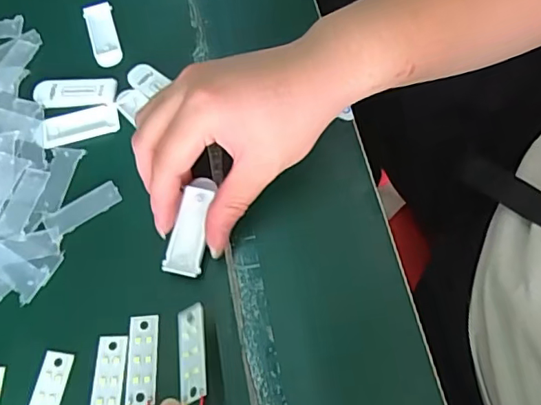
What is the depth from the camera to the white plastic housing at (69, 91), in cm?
36.5
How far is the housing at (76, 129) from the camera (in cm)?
35.5
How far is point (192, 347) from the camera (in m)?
0.252
